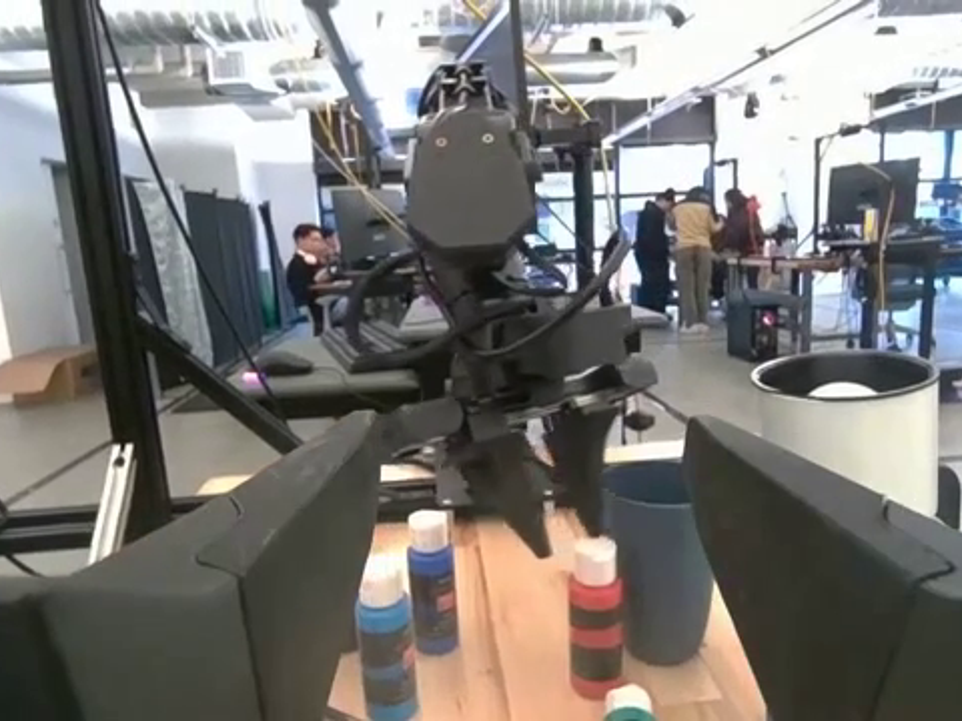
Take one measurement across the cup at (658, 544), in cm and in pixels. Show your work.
Real span ~ 13.5 cm
Edges: (646, 461), (677, 663)
Span in pixels = sqrt((677 - 646)**2 + (663 - 461)**2) = 204 px
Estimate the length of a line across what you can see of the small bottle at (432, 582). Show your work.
Real span ~ 10.1 cm
Edges: (428, 511), (436, 653)
Span in pixels = sqrt((436 - 428)**2 + (653 - 511)**2) = 142 px
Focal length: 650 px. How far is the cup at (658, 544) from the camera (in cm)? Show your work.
Distance = focal length * real span / span in pixels = 650 * 13.5 / 204 = 43.0 cm
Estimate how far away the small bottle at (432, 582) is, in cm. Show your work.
Distance = focal length * real span / span in pixels = 650 * 10.1 / 142 = 46.2 cm
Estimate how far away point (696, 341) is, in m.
5.428
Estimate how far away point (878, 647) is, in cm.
6.3
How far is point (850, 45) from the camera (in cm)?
492.0
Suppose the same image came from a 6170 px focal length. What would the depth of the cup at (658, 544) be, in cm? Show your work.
Distance = focal length * real span / span in pixels = 6170 * 13.5 / 204 = 408.3 cm
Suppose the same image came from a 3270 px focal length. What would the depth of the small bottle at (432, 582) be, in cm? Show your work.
Distance = focal length * real span / span in pixels = 3270 * 10.1 / 142 = 232.6 cm
